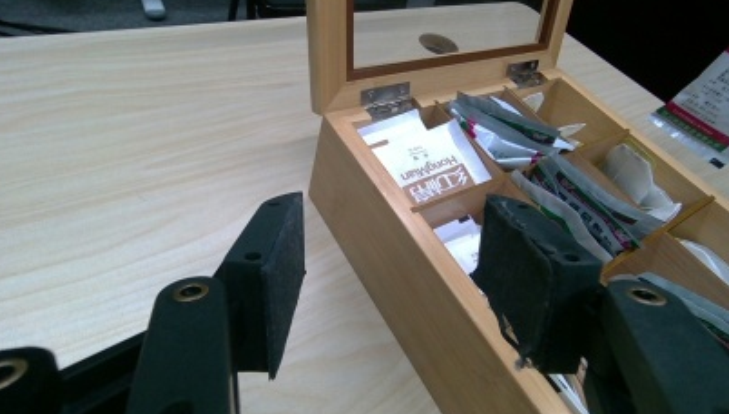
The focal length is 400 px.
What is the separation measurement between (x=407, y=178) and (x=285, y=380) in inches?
4.99

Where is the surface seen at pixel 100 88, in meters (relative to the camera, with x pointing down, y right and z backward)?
(-0.093, -0.208, -0.305)

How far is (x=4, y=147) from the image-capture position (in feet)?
0.83

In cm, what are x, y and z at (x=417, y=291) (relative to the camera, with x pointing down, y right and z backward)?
(4.2, 2.7, -19.6)

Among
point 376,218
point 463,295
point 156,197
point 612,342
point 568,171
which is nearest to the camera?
point 612,342

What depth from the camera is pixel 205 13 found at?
155.6 centimetres

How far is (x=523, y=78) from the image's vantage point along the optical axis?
30.8 cm

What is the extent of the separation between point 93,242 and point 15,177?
0.07 m

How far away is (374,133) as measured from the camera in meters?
0.24

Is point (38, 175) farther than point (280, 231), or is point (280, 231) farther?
point (38, 175)

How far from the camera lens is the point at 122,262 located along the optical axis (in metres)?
0.22

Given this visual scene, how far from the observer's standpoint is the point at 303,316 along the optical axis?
8.96 inches

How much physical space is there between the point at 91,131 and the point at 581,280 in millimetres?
318

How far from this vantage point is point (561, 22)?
314mm

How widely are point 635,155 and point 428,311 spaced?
0.645ft

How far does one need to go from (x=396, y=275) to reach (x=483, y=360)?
2.41 inches

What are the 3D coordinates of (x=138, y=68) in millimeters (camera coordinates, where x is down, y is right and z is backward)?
(-118, -192, -330)

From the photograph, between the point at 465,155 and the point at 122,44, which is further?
the point at 122,44

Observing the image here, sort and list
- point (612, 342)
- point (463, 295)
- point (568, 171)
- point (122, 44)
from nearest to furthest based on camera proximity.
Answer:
point (612, 342)
point (463, 295)
point (568, 171)
point (122, 44)

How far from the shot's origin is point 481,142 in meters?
0.25

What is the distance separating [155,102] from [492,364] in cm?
30.1

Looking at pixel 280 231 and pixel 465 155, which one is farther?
pixel 465 155

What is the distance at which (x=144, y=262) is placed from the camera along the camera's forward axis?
0.23 m
